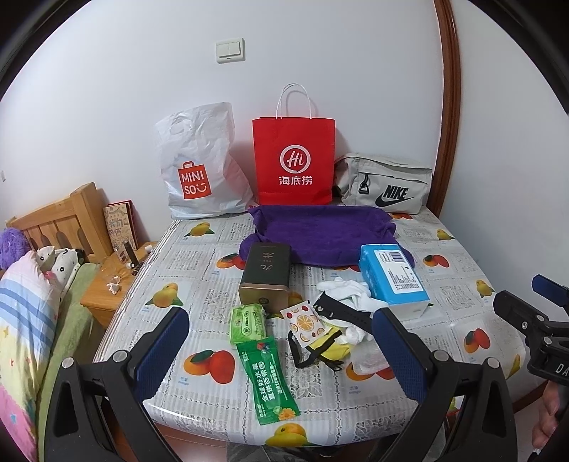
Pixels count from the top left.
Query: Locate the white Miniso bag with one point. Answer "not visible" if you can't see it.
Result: (199,164)
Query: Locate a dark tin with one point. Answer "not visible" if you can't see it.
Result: (265,277)
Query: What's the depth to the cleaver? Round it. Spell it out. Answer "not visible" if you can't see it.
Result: not visible
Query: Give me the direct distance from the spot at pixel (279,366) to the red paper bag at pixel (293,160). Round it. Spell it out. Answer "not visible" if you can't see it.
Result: fifty-one centimetres
